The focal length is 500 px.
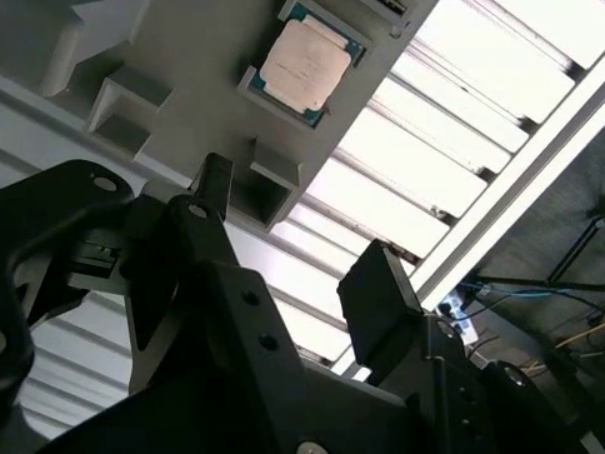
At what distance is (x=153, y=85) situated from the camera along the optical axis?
29.5cm

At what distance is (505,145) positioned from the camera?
341 millimetres

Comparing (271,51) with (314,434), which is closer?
(314,434)

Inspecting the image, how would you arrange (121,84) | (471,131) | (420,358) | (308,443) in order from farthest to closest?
(471,131), (121,84), (420,358), (308,443)

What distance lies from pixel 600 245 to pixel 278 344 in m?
1.48

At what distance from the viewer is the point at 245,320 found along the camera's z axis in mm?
80

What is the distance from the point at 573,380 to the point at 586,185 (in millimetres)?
534

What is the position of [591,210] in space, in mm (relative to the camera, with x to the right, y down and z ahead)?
(728, -40, 1300)

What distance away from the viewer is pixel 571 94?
32.6cm

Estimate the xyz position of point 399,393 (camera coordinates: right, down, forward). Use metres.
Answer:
(0.020, 0.034, 0.103)

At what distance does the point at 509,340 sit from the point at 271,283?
49.64 inches

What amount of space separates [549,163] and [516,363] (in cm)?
132.9

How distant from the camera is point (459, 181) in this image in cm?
35.1

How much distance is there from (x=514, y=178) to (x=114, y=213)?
0.31 meters

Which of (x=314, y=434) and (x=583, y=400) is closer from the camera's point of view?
(x=314, y=434)

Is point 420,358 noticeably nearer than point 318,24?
Yes

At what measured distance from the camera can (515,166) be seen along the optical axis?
1.134 feet

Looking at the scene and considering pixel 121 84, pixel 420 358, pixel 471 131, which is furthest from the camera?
pixel 471 131

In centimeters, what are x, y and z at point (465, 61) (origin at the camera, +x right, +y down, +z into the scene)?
(9.9, -10.1, 31.4)

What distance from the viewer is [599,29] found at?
0.31 metres

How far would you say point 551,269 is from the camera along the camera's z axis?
1.38 m

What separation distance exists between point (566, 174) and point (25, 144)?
1.24m

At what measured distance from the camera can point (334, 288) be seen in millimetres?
386
